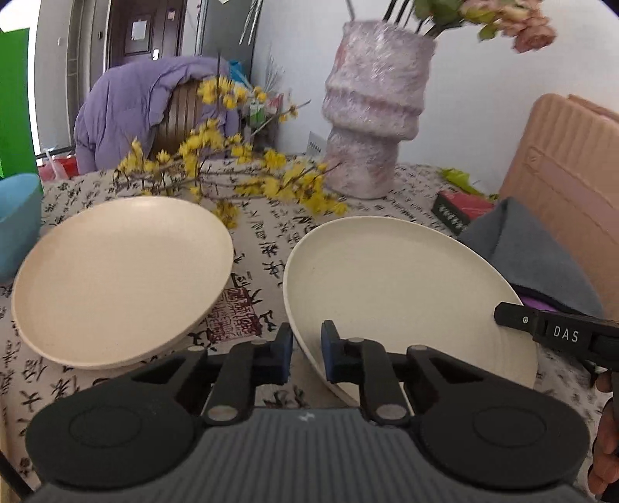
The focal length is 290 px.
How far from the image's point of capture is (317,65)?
1.23 metres

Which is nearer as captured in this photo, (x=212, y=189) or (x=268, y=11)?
(x=212, y=189)

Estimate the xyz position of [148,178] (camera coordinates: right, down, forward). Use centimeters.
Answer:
(-18.7, -9.2, 29.2)

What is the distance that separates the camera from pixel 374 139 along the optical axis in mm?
340

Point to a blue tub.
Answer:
[17, 217]

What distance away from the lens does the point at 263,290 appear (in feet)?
0.74

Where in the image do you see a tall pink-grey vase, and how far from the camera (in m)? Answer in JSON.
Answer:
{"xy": [375, 112], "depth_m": 0.310}

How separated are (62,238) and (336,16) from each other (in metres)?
1.39

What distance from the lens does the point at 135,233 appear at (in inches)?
9.93

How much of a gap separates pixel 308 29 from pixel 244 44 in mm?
1322

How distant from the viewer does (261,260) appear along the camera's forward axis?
0.831 ft

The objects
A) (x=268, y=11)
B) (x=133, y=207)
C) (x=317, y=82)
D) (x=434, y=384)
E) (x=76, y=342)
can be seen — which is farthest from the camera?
(x=268, y=11)

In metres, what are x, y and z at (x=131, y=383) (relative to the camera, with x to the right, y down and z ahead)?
(-0.048, 0.034, 0.062)

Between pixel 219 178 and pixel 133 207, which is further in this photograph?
pixel 219 178

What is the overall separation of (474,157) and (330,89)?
0.41 meters

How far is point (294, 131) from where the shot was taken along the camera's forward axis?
4.990ft

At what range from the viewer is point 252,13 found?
192.6cm

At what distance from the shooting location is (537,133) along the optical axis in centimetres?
28.5

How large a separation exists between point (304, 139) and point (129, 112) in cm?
92.3
